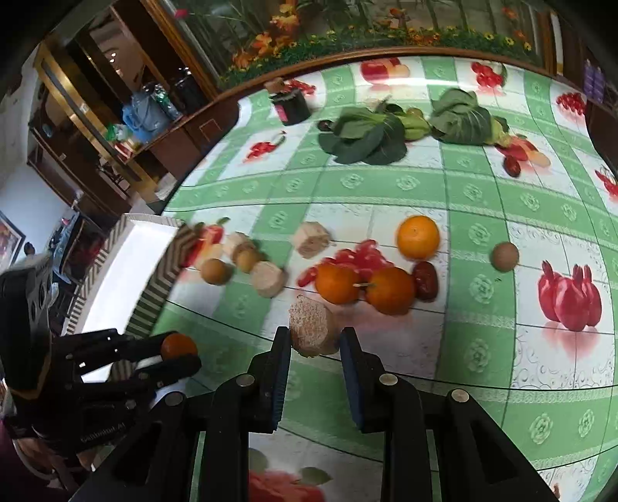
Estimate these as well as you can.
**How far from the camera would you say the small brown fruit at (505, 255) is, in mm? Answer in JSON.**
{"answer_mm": 129}

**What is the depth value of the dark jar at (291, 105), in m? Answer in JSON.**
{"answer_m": 0.329}

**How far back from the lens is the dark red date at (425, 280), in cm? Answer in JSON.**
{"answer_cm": 14.5}

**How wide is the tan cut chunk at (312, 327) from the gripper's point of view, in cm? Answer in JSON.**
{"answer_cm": 2.5}

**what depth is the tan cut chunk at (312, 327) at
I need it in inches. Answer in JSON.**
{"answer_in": 4.6}

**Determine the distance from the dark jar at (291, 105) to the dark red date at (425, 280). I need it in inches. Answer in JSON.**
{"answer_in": 14.2}

